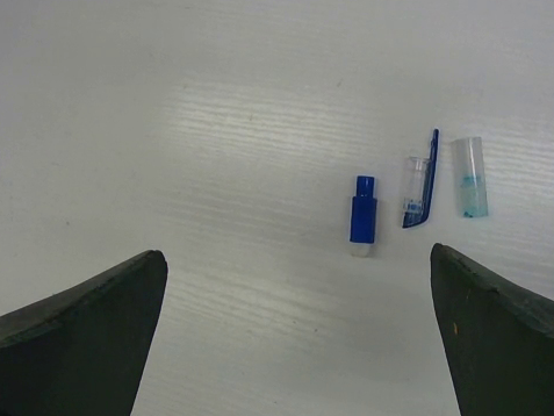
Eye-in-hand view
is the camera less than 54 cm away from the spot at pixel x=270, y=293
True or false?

true

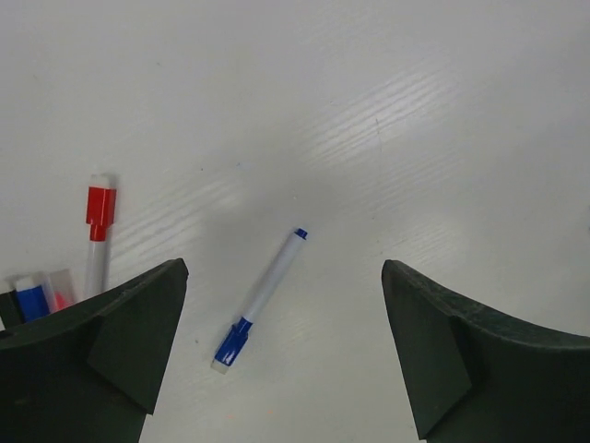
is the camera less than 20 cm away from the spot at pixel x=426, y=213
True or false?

false

